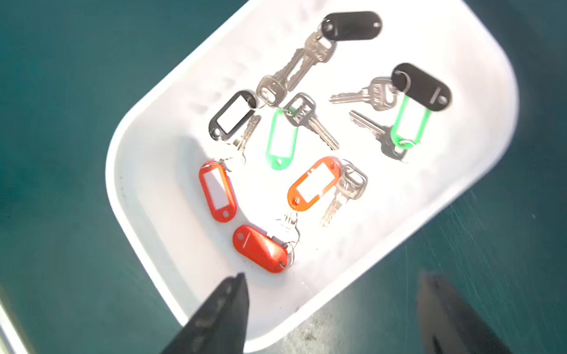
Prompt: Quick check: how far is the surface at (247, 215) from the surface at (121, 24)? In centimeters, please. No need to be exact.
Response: 21 centimeters

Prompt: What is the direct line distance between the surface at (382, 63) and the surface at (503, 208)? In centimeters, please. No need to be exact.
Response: 14 centimeters

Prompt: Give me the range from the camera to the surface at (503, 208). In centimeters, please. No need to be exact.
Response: 21 centimeters

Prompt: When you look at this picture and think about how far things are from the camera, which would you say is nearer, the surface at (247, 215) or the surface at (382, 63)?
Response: the surface at (382, 63)

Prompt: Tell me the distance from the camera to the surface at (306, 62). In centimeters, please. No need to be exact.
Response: 24 centimeters

